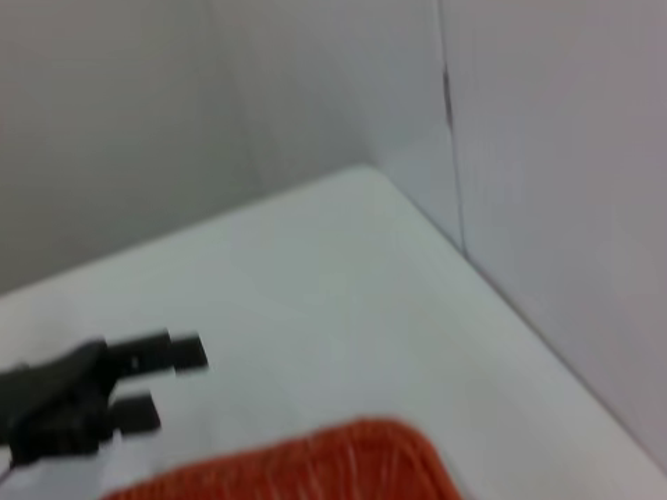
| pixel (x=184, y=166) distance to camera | 106.1cm. |
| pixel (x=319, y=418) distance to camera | 58.6cm. |
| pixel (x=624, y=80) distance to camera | 40.2cm. |
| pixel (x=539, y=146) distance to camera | 50.1cm. |
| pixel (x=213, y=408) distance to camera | 61.0cm. |
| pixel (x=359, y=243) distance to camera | 73.8cm. |
